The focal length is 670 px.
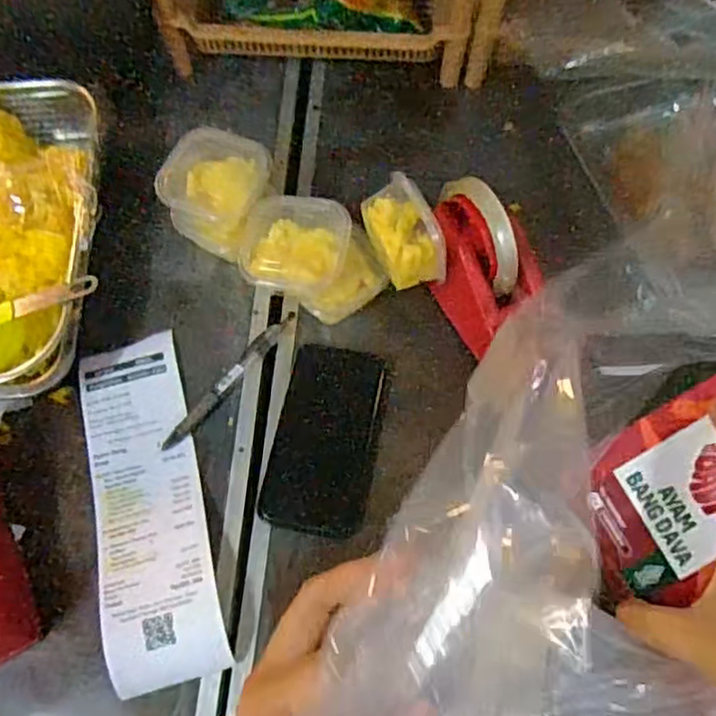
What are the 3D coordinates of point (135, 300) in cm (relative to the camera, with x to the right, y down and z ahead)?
(-19.0, -4.9, 56.2)

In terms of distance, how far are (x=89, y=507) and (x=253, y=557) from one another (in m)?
0.130

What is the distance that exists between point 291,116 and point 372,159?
0.295ft

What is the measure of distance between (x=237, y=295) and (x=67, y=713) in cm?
33.3

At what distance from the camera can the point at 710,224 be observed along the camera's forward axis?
0.559m

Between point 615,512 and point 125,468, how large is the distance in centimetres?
34.3

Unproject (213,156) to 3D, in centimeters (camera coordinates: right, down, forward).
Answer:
(-11.4, -15.8, 52.0)

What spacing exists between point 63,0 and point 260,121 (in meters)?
0.357

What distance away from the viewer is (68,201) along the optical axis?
20.94 inches

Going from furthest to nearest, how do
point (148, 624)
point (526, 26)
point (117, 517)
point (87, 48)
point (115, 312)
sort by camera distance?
point (87, 48), point (526, 26), point (115, 312), point (117, 517), point (148, 624)

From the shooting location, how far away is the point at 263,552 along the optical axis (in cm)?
48.4

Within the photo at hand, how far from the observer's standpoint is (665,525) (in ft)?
1.153

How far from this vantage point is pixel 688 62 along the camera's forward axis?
1.927ft

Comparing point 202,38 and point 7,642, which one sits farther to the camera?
point 202,38

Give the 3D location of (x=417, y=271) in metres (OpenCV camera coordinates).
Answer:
(0.044, -0.064, 0.499)

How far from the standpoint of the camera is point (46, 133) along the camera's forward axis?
0.603 metres

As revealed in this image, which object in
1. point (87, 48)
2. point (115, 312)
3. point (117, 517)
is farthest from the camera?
point (87, 48)

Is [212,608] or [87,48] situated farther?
[87,48]

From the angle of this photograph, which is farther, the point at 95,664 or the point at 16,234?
the point at 16,234

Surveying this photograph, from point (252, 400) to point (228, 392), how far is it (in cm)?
2.0

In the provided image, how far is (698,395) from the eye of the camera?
14.10 inches

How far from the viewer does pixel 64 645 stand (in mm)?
456

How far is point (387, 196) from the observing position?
1.668ft
